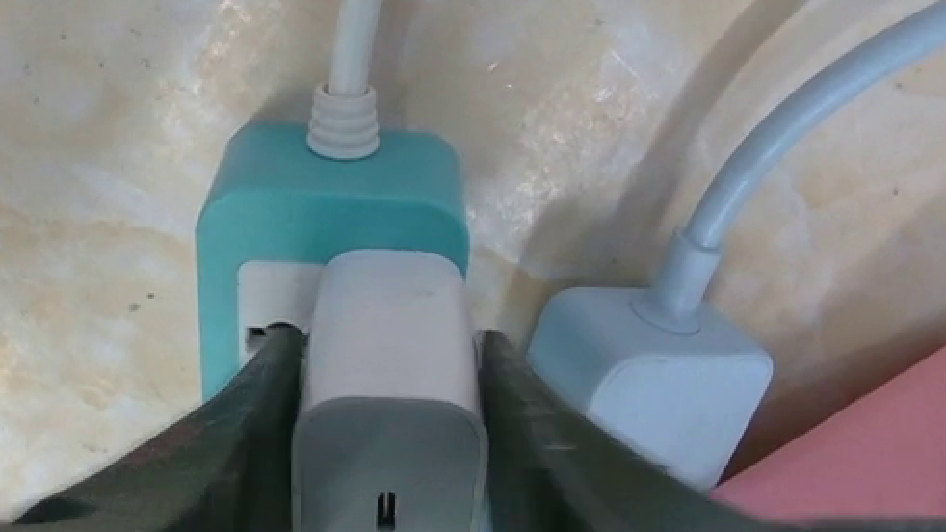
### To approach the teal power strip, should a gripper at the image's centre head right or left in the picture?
left

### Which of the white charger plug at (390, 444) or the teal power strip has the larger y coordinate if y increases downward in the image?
the white charger plug

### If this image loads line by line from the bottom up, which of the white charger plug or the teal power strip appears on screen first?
the white charger plug

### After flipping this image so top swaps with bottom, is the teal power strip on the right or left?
left

